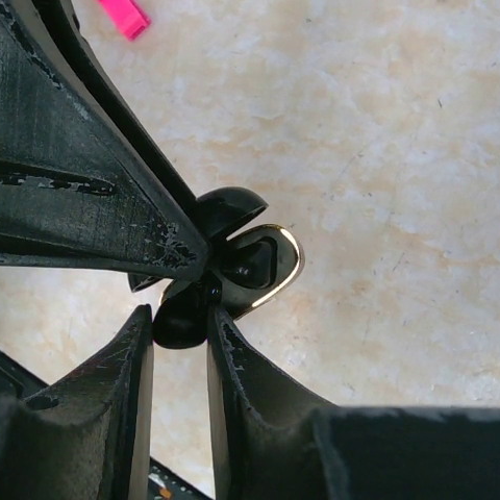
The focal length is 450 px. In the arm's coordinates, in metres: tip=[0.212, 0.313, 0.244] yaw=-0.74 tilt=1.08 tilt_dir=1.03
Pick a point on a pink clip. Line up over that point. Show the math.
Pink clip: pixel (131, 21)
Where the gripper would land: (288, 325)
Offset right in the picture ≈ -0.132 m
Offset up in the picture ≈ 0.286 m
Picture right, in the arm's axes = (cos(yaw), sin(yaw)) = (cos(-0.74), sin(-0.74)) = (0.738, -0.674)
Picture up, in the arm's axes = (-sin(yaw), cos(yaw)) = (0.674, 0.738)
Move = offset right × picture right + offset up × picture up = -0.132 × (0.738, -0.674) + 0.286 × (0.674, 0.738) = (0.095, 0.300) m
New position = tip + move = (0.212, 0.313) + (0.095, 0.300) = (0.307, 0.613) m
Distance to move = √(0.095² + 0.300²) = 0.315 m
Lined up to begin with (within 0.02 m)? 0.315 ≥ 0.02, so no
